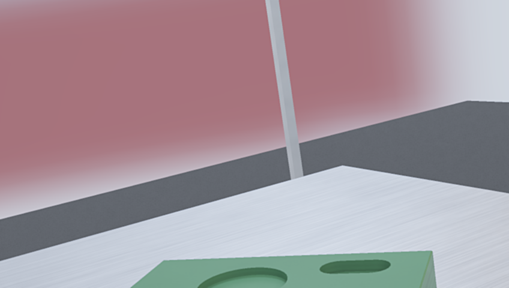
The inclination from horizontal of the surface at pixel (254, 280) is 0 degrees.
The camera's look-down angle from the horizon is 10 degrees.
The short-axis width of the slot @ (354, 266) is 1.5 cm.
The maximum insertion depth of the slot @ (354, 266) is 0.5 cm.
